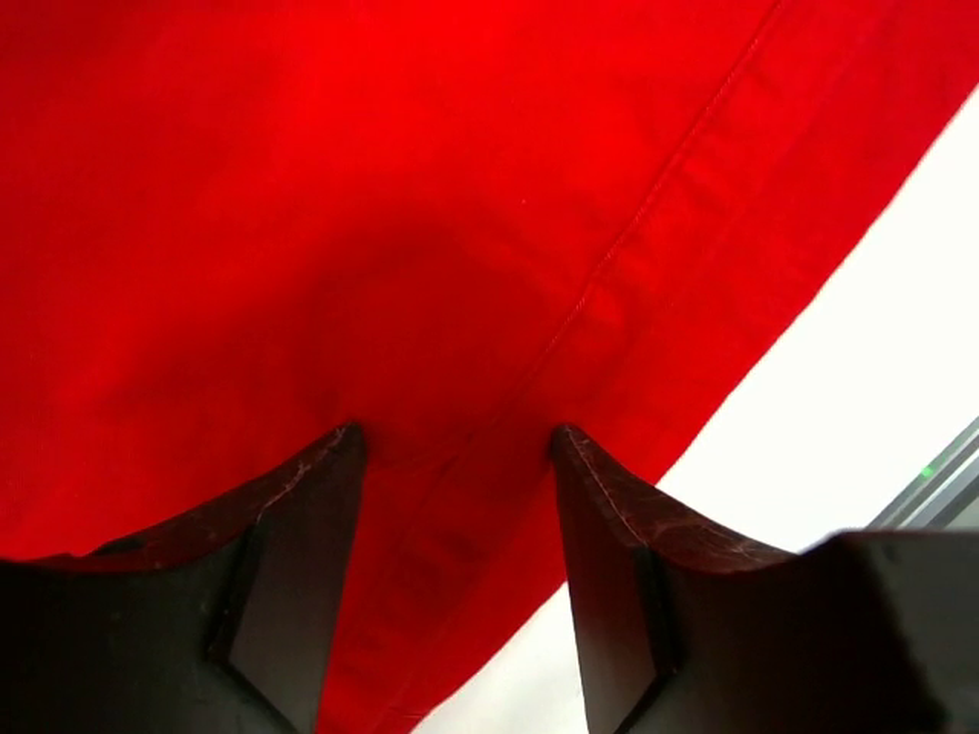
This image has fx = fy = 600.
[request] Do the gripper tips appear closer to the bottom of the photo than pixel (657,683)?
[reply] No.
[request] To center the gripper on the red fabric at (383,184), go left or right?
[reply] Left.
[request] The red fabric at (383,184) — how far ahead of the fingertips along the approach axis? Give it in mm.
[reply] 32 millimetres.
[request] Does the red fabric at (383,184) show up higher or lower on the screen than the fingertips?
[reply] Higher.
